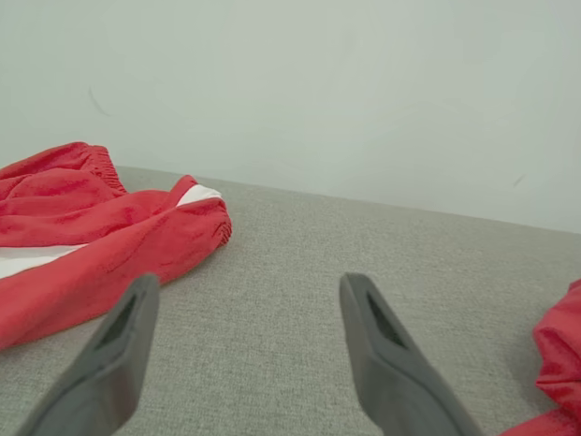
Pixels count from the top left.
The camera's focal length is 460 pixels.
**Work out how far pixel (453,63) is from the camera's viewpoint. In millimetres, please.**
~569 millimetres.

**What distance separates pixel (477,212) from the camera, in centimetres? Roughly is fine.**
~65 centimetres.

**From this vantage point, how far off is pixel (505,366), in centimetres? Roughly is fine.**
~25 centimetres.

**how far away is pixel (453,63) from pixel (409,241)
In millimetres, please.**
~296 millimetres.

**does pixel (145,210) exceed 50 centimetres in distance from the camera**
No.

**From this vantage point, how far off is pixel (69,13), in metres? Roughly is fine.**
~0.53 metres.

